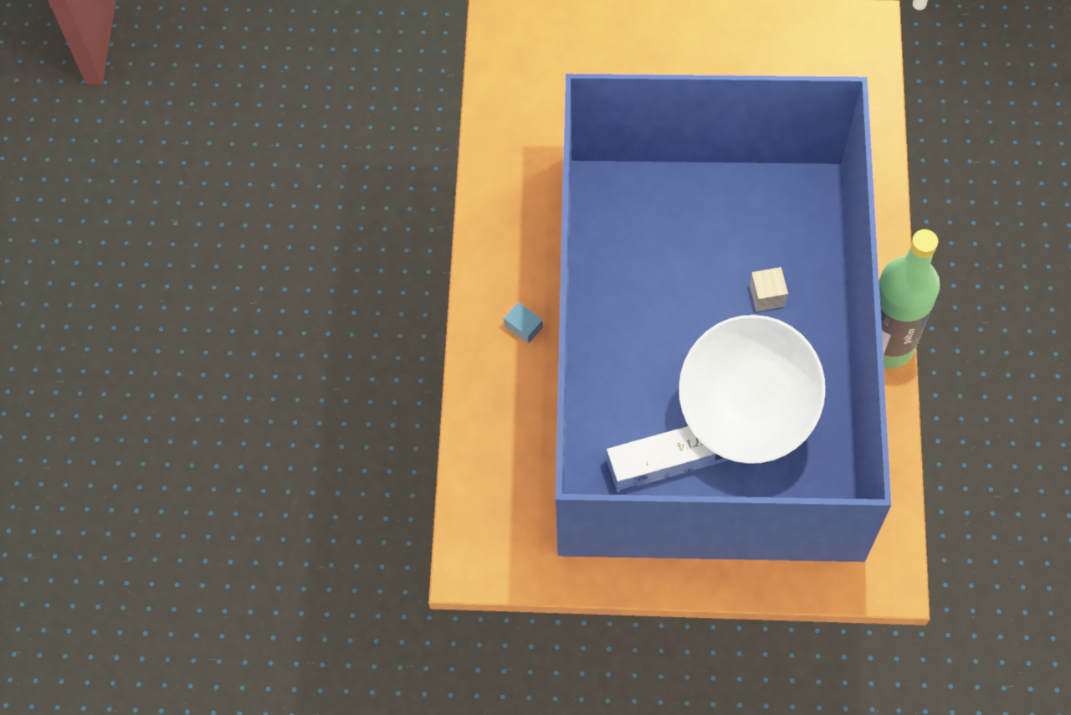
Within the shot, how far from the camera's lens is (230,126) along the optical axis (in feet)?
12.204

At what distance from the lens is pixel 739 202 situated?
259.9 cm

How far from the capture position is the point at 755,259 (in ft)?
8.401

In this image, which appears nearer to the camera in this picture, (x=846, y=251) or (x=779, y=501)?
(x=779, y=501)

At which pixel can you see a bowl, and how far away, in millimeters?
(751, 388), 2414 millimeters

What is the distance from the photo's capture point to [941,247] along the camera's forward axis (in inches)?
140.64

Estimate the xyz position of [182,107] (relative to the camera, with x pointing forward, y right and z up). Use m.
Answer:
(3.741, -0.720, 0.510)

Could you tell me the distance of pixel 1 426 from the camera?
136.27 inches

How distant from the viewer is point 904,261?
228.5cm

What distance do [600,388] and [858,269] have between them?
37.9 centimetres

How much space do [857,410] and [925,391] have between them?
42.17 inches

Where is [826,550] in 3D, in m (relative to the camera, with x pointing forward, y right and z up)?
(2.342, 0.372, -0.247)

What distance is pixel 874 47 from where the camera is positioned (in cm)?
270.3

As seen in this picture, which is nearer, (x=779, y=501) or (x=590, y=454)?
(x=779, y=501)

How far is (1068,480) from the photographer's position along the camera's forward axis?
132.68 inches

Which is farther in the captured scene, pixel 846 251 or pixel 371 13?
pixel 371 13

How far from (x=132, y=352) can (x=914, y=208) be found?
154.9 cm

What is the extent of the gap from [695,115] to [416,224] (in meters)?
1.200
